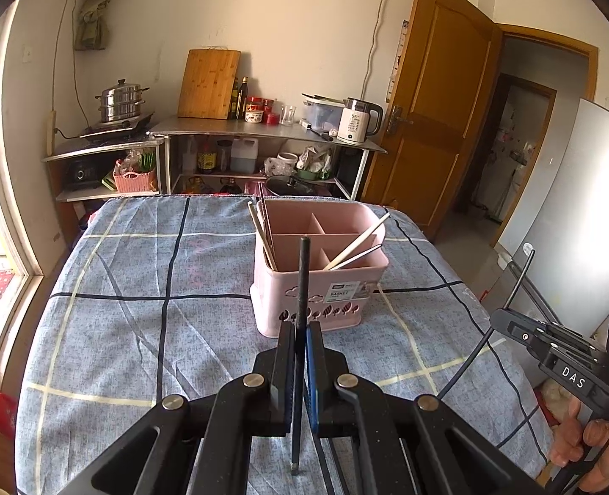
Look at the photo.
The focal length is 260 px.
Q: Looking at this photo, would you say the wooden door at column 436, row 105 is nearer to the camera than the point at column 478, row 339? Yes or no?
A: no
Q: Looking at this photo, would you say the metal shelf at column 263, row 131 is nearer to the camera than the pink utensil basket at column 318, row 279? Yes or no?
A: no
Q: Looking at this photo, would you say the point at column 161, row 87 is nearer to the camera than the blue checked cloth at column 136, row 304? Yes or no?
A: no
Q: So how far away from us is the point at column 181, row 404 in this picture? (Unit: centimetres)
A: Around 6.1 centimetres.
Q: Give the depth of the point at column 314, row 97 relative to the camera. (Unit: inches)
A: Somewhere near 50.4 inches.
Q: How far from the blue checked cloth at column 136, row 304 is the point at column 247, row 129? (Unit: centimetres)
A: Around 111.6 centimetres.
